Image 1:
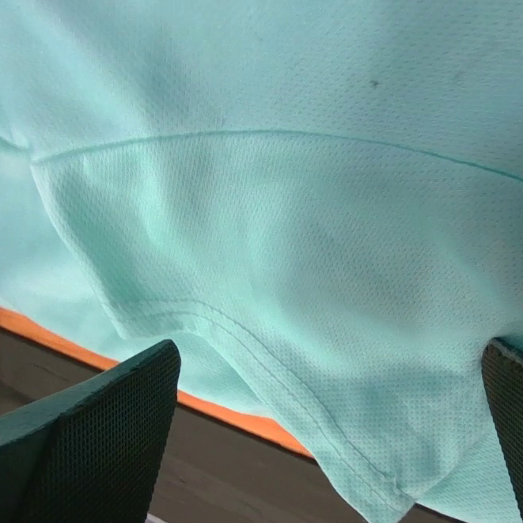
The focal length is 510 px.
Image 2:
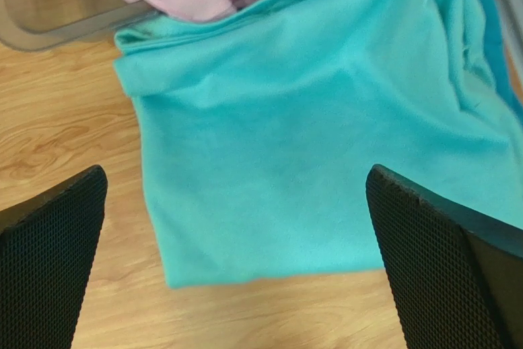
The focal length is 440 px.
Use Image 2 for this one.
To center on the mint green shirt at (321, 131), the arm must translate right.
